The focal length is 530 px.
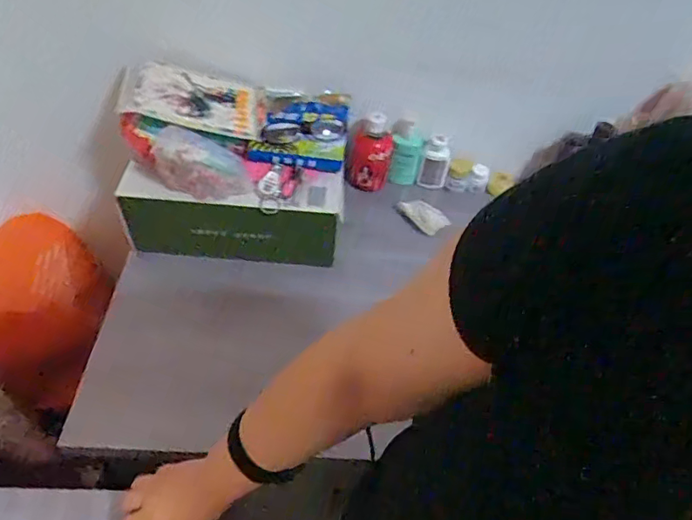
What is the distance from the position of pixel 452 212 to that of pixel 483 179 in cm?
9.1

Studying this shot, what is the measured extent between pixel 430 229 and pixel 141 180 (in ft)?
1.530

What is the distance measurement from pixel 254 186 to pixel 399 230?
27.2 cm

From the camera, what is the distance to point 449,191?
0.957m

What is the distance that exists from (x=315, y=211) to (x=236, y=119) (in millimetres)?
199

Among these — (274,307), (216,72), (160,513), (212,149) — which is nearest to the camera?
(160,513)

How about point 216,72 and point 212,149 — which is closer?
point 212,149

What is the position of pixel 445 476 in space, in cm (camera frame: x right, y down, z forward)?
(8.1, 17.6, 43.4)

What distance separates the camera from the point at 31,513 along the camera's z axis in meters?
0.586

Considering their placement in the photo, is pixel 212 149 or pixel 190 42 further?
pixel 190 42

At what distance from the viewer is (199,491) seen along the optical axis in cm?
54.6

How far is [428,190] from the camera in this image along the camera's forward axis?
958 mm

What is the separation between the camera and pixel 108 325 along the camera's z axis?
0.768 metres

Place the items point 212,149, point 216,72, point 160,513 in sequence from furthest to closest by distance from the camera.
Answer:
point 216,72 > point 212,149 > point 160,513

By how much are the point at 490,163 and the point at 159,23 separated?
24.20 inches

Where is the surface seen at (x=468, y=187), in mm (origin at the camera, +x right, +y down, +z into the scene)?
(219, -130, 951)

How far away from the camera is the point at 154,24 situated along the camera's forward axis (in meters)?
0.838

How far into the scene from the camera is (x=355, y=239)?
2.917ft

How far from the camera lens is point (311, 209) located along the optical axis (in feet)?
2.500

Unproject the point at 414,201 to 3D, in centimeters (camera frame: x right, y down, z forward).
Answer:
(12.1, -10.4, 94.3)

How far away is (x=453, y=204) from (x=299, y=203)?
0.308 metres

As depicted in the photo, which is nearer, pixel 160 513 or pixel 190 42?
pixel 160 513

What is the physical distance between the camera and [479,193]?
3.108ft
